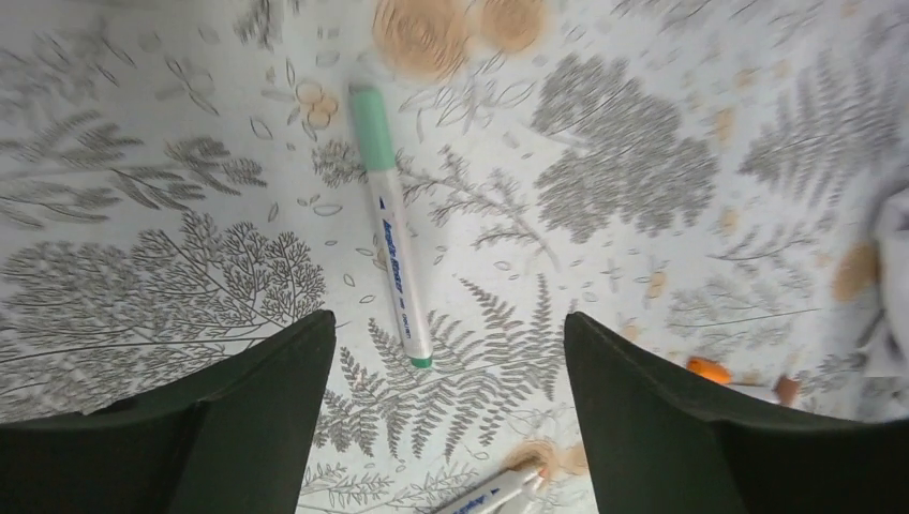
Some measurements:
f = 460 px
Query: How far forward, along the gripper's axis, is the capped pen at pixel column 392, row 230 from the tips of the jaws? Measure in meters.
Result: 0.053 meters in the pointing direction.
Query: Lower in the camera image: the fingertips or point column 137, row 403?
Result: In the camera image, point column 137, row 403 appears lower than the fingertips.
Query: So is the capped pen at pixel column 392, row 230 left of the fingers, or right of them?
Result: Left, I think.
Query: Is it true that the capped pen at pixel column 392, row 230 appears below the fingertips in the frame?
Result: No.
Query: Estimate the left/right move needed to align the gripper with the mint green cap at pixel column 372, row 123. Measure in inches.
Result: 1.2 inches left, approximately.
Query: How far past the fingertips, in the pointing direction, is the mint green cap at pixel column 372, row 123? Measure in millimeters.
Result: 74 millimeters ahead.
